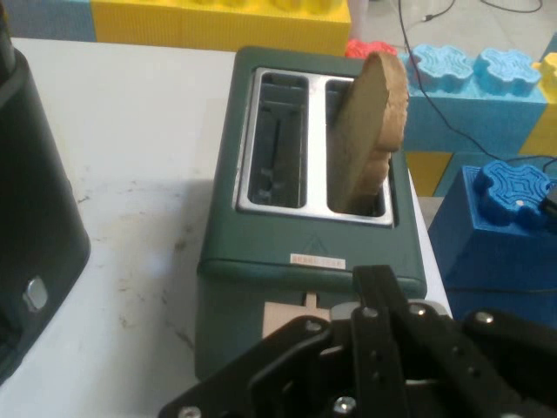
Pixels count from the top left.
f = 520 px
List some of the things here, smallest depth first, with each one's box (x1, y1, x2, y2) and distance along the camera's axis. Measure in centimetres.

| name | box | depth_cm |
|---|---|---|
| green toaster | [195, 47, 426, 379] | 29.4 |
| bread slice | [327, 52, 408, 215] | 32.9 |
| light blue toy block | [473, 161, 552, 231] | 87.7 |
| blue toy block | [429, 161, 557, 327] | 88.9 |
| blue toy block | [3, 0, 96, 42] | 91.4 |
| yellow toy block | [91, 0, 351, 56] | 95.3 |
| light blue toy block | [405, 44, 473, 93] | 109.9 |
| light blue toy block | [473, 48, 541, 98] | 110.7 |
| blue toy block | [400, 45, 547, 155] | 111.1 |
| blue toy block | [433, 152, 557, 197] | 123.6 |
| yellow toy block | [406, 152, 453, 197] | 125.7 |

